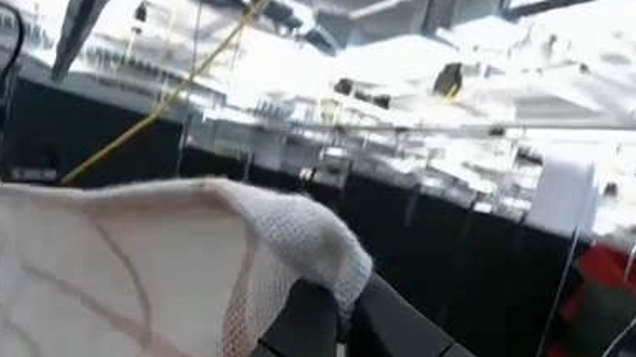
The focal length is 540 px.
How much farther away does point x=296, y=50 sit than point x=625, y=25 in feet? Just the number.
4.0
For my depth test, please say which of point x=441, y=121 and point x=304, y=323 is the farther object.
point x=441, y=121
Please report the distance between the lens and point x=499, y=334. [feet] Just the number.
10.4
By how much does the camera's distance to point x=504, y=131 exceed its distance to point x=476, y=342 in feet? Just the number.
3.9
